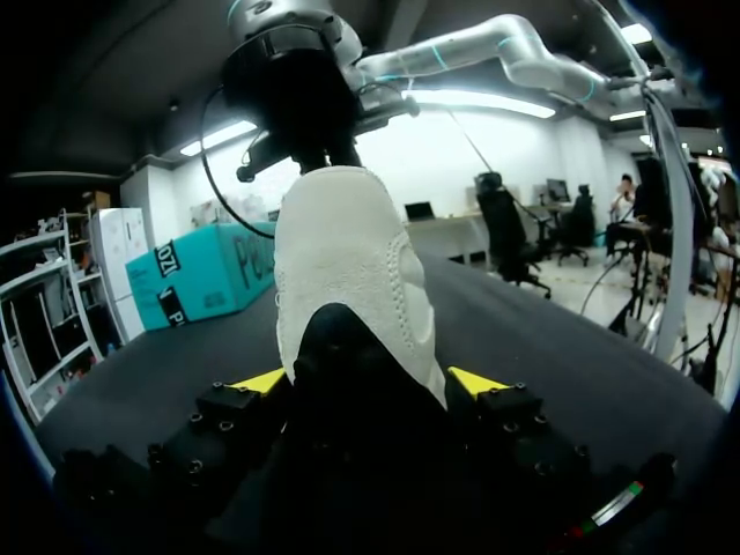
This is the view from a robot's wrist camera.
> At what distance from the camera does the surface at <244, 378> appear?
Maybe 0.176 metres.
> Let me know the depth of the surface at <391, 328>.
About 0.085 metres from the camera.
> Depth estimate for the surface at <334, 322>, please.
The surface at <334, 322> sits about 0.084 metres away.
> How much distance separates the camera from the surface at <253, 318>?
Roughly 0.335 metres from the viewpoint.
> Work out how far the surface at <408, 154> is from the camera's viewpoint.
Close to 2.970 metres.
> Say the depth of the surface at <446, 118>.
Close to 2.888 metres.
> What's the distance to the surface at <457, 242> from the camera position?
Close to 3.267 metres.
